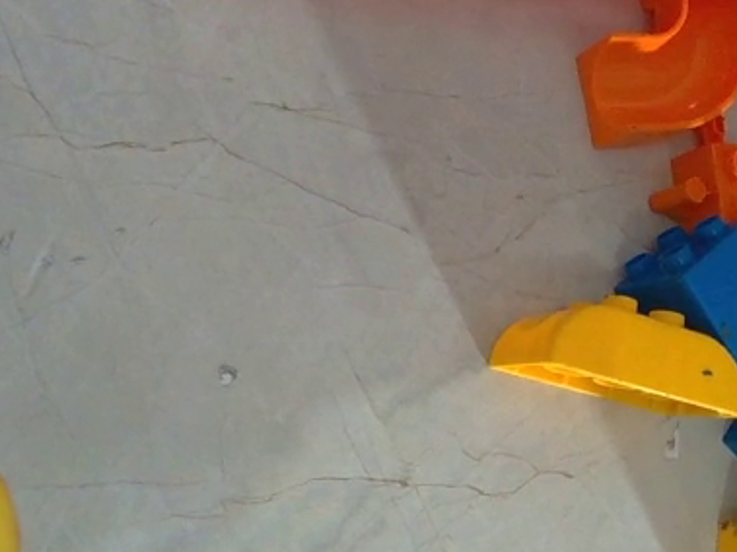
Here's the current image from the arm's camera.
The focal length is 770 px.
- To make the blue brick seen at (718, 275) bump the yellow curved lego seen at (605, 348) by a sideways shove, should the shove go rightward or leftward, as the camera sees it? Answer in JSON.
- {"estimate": "leftward"}
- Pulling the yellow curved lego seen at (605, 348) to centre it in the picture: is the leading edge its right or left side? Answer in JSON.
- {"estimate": "left"}
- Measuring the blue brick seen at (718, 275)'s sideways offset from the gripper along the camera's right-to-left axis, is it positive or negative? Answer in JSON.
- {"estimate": "negative"}
